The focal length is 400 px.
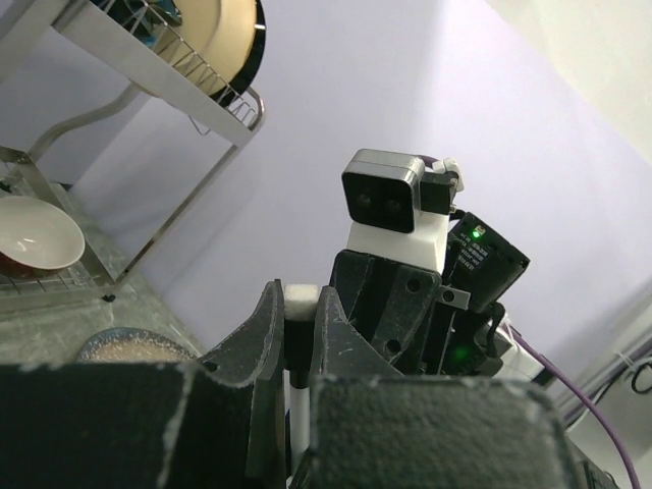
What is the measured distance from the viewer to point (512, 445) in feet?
0.098

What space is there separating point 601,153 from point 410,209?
0.696 meters

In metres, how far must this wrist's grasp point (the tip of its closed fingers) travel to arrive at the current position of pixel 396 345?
0.069

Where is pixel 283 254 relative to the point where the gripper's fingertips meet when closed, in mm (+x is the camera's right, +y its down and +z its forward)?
(-76, -4, 657)

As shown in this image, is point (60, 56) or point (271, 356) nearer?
point (271, 356)

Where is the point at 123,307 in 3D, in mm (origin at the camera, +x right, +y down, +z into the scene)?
(-343, 102, 677)

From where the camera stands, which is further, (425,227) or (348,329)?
(425,227)

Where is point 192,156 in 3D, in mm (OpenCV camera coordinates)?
(-278, -190, 834)

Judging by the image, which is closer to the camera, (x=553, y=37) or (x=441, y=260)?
(x=441, y=260)

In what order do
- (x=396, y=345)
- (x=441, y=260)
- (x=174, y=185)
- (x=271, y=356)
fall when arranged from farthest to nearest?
(x=174, y=185)
(x=441, y=260)
(x=396, y=345)
(x=271, y=356)

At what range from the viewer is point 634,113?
2.344 feet

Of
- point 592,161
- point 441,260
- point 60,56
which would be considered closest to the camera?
point 441,260

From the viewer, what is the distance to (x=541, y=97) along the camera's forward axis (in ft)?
2.398

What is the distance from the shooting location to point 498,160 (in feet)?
2.438

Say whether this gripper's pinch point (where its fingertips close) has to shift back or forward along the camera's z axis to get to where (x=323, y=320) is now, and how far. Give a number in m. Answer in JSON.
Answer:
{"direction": "back", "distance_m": 0.044}

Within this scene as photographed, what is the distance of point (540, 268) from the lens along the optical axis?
2.408 feet

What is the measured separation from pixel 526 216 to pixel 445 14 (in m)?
0.413

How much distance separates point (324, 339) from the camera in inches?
3.62

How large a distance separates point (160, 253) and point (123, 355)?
12.32 inches

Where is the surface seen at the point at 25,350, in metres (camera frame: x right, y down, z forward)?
(-0.355, 0.123, 0.469)

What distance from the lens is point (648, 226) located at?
2.321ft

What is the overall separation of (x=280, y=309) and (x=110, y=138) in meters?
0.903

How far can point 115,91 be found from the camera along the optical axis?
75.0 cm

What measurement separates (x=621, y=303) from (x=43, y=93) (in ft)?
3.503

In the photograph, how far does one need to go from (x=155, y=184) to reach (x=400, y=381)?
2.969 ft

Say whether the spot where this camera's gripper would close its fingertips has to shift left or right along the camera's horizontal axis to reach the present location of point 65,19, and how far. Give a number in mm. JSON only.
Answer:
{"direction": "left", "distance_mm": 153}

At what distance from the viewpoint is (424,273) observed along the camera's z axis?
0.668 ft
